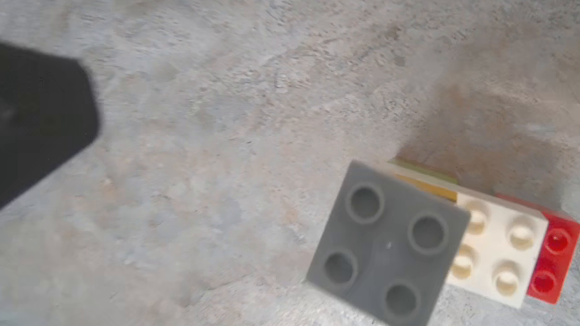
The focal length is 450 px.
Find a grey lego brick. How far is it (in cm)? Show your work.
Pixel: (391, 235)
Endpoints: (360, 309), (414, 186)
Size in the image = sqrt((414 - 360)^2 + (309 - 186)^2) = 134 px
Physical size: about 3.1 cm
Depth = focal length * physical size / size in the image = 450 * 3.1 / 134 = 10.4 cm
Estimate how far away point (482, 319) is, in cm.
22.5
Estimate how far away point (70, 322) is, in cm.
29.3
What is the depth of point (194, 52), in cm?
25.6
